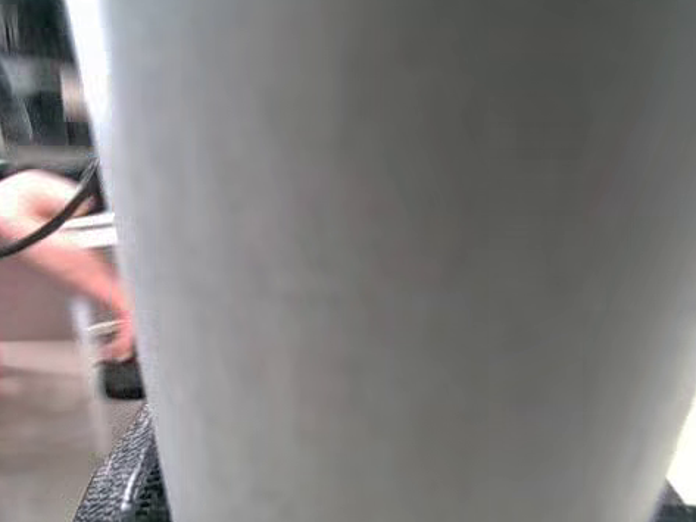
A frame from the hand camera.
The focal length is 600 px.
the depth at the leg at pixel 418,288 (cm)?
Roughly 5.0 centimetres

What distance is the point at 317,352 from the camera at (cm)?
Roughly 5.2 centimetres

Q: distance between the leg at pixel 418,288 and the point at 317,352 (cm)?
Roughly 1.0 centimetres

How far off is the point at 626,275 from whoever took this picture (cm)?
Roughly 5.2 centimetres

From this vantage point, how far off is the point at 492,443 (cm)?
Roughly 5.3 centimetres

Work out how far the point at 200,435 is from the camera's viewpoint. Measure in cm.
Roughly 5.9 centimetres

